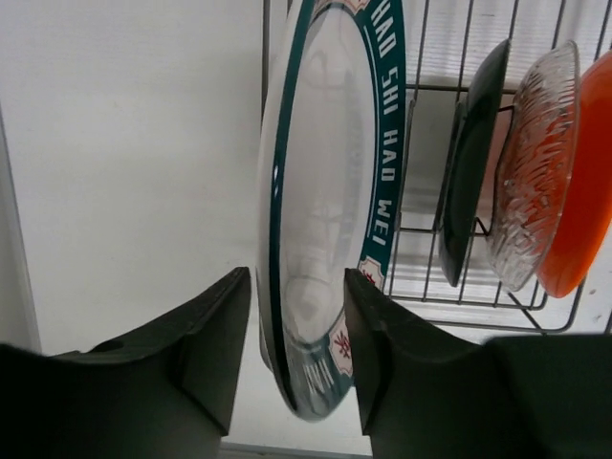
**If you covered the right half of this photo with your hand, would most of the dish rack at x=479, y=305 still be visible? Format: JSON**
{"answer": "no"}

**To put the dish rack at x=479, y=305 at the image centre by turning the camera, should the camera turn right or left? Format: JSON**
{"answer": "right"}

